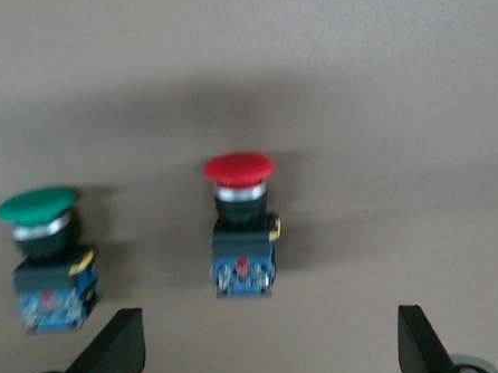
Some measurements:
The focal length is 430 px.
> Sweeping a sheet leftward across the whole view, which ends up covered last: the green button @ <46, 251> or the red button @ <240, 223>?
the green button
> Someone faces the lens and wants the red button @ <240, 223>. Starting from the green button @ <46, 251>, which way should they reach, their right or left?
left
